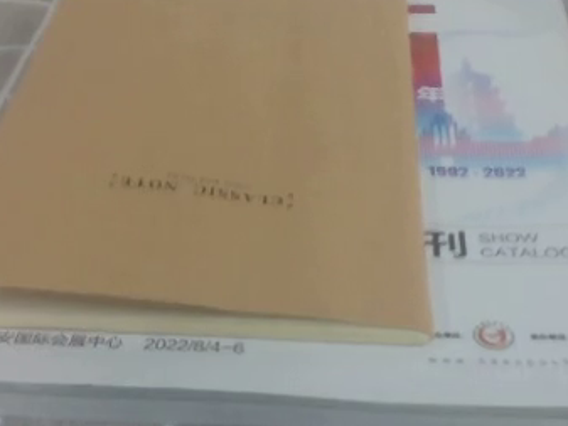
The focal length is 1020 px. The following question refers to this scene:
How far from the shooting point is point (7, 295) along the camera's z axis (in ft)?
0.937

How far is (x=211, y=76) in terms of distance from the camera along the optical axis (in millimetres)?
370

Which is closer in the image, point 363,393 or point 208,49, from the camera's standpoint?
point 363,393

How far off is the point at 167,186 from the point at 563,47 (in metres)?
0.182

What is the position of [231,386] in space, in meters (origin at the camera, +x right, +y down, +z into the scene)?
(-0.014, 0.046, 0.268)

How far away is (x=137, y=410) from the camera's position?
271mm

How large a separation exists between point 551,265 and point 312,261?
0.074 m

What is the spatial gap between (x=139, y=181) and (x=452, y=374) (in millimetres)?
116

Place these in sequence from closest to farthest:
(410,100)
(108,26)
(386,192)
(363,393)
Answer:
1. (363,393)
2. (386,192)
3. (410,100)
4. (108,26)

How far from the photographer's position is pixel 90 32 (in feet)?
1.285

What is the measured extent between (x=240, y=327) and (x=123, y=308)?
33mm

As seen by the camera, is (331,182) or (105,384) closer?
(105,384)

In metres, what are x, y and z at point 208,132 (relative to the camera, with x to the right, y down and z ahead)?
(-0.025, -0.027, 0.343)

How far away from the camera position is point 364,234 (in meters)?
0.307

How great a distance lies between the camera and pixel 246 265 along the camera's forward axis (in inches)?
11.54

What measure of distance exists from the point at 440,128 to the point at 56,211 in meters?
0.141

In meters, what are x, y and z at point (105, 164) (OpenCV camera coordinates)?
(-0.057, -0.016, 0.326)

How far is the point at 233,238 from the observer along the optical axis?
0.989 ft

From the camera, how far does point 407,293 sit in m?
0.289

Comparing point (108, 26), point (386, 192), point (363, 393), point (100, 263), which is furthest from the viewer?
point (108, 26)

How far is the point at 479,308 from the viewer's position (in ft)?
0.964

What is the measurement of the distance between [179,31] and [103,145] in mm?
78

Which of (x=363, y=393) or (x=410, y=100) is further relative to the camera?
(x=410, y=100)
